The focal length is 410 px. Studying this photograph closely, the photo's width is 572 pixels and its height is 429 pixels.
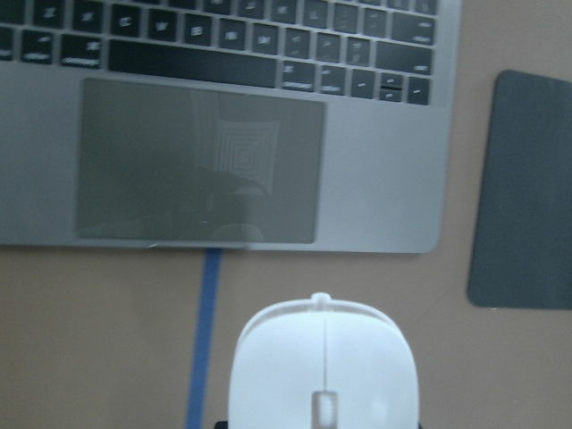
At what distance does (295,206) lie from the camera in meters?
0.251

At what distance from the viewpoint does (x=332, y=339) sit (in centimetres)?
13.6

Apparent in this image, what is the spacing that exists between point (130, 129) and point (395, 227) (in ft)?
0.555

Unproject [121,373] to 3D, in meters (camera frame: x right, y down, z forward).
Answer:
(-0.097, 0.093, 0.246)

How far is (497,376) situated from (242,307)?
19.5cm

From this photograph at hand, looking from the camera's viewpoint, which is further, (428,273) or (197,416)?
(428,273)

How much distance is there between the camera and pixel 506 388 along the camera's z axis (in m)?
0.303

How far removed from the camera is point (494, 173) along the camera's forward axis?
0.285m

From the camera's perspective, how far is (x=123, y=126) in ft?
0.746

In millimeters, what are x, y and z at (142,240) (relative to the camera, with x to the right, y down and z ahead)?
(-83, 14, 239)

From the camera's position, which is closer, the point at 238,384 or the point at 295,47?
the point at 238,384

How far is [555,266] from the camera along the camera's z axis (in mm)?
303

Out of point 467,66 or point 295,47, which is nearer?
point 295,47

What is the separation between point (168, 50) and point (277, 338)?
0.564 feet

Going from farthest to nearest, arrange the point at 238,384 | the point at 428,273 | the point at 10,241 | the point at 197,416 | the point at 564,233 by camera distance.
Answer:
the point at 564,233
the point at 428,273
the point at 197,416
the point at 10,241
the point at 238,384

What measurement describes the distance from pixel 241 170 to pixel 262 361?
0.434 ft

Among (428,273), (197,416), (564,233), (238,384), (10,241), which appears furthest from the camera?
(564,233)

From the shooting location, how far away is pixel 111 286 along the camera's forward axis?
0.788 ft

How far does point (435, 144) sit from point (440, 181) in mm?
24

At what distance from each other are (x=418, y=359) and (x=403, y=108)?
16.9 cm

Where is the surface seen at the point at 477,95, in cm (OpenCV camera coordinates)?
(12.9, -8.1, 27.8)

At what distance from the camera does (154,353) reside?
24.9cm

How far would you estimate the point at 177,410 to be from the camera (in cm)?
25.4
